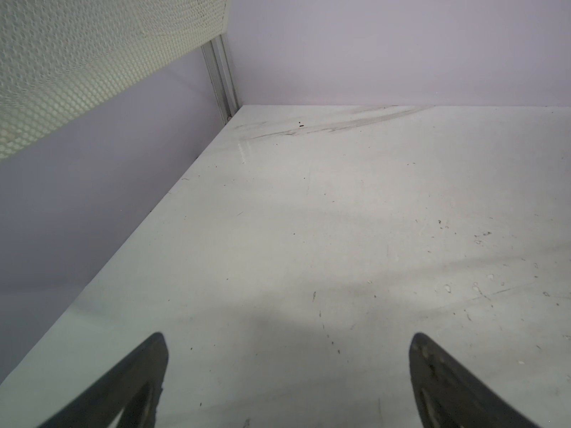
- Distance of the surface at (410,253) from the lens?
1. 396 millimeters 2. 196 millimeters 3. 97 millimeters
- 2. 196 millimeters
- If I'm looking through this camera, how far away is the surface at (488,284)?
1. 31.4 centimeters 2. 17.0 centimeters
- 2. 17.0 centimeters
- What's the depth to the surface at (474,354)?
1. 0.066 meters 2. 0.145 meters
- 2. 0.145 meters
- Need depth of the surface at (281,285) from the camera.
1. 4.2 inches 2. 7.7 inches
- 2. 7.7 inches
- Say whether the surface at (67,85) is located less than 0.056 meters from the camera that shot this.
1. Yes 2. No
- 2. No
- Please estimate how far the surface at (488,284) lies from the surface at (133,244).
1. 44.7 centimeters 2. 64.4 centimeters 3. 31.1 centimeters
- 3. 31.1 centimeters
